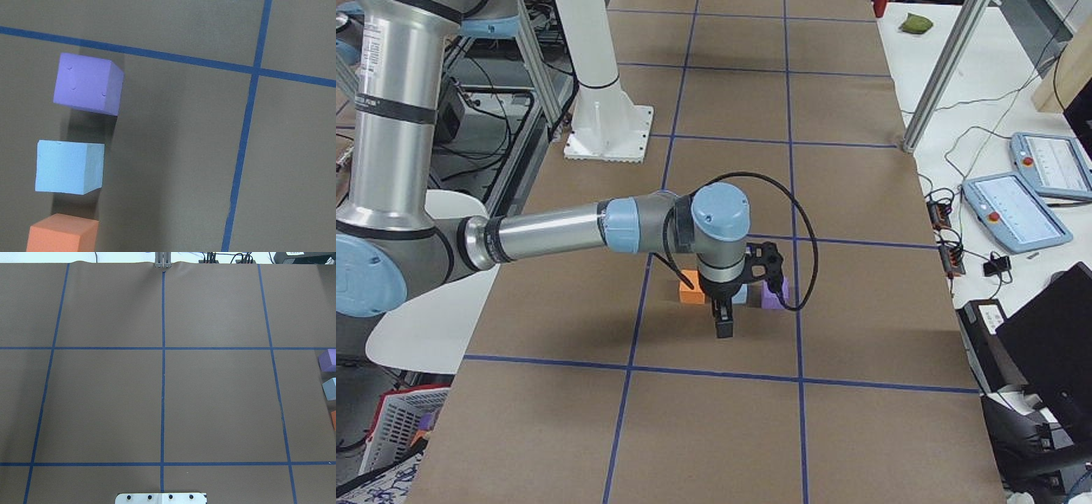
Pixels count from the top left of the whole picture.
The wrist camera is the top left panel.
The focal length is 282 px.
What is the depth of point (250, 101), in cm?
39.1
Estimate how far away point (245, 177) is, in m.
0.392
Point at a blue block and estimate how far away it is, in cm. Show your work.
Pixel: (68, 166)
Edge pixels: (67, 193), (71, 142)
Span in pixels = √((71 − 67)² + (193 − 142)²) = 51 px
Physical span ≈ 5.7 cm
Distance = focal length × physical span ÷ span in pixels = 282 × 5.7 ÷ 51 = 31.5 cm
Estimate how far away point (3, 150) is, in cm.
39.4
